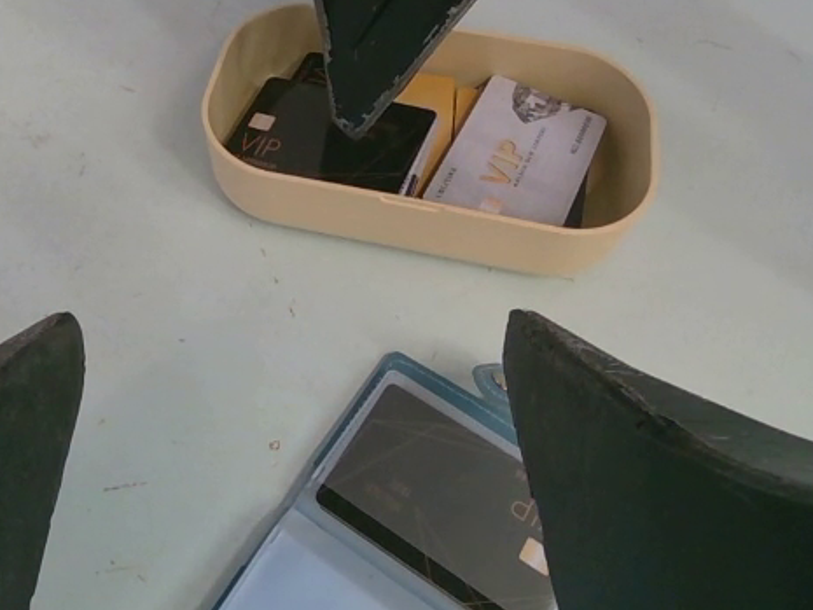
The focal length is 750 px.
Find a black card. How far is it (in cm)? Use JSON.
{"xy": [423, 488], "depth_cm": 26.9}
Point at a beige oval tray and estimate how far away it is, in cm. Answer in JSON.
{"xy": [355, 214], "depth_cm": 30.8}
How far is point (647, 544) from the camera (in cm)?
8.8
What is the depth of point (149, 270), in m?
0.325
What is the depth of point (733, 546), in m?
0.071
